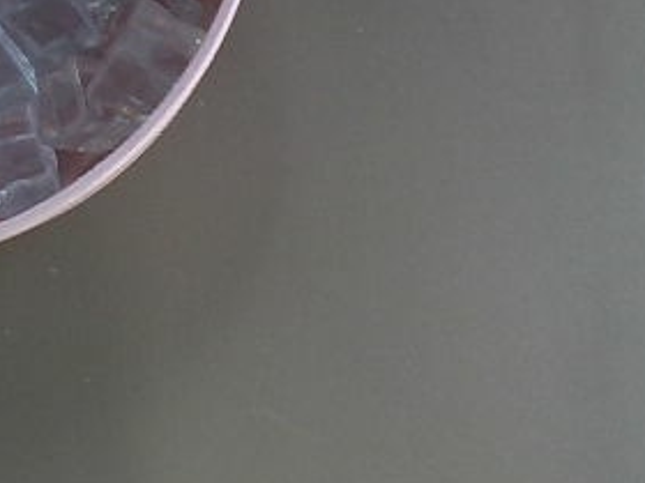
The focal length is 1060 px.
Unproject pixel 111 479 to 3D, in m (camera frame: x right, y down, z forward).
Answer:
(-0.067, 0.075, 0.329)

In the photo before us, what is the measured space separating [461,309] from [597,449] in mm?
62

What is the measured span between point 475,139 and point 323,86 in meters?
0.05

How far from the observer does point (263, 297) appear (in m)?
0.34

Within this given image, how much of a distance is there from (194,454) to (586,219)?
0.14 meters

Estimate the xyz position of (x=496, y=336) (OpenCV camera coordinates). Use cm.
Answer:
(5.5, 3.1, 34.0)

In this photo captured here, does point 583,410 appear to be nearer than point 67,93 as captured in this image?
No

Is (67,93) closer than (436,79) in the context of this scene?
Yes

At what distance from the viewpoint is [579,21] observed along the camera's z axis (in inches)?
13.86

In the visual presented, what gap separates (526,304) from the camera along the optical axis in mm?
341

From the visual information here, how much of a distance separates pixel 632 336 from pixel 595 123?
0.07 meters

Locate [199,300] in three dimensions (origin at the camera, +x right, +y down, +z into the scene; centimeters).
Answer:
(-3.9, 1.9, 33.7)

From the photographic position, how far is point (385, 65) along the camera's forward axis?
1.140 feet

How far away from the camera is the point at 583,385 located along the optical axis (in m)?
0.34

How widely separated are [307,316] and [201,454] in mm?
55

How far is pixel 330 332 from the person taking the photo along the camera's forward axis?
33.7 centimetres

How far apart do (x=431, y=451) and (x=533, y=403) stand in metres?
0.04

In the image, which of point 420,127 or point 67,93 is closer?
point 67,93

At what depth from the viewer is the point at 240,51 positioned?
0.35 metres

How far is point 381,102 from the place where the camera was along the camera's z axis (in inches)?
13.63

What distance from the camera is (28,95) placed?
0.28 m
